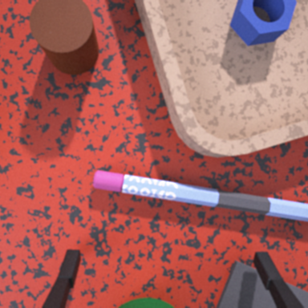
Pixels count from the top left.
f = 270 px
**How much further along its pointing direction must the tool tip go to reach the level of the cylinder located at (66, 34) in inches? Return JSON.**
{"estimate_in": 1.0}

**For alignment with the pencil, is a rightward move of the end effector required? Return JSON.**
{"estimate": true}

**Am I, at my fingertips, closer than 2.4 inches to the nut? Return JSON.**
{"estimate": false}

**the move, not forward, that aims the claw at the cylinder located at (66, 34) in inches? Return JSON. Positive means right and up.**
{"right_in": -1.7, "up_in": 3.9}

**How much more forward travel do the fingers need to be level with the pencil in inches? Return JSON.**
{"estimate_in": 0.5}

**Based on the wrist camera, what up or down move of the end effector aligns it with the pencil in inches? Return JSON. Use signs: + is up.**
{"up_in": 0.9}

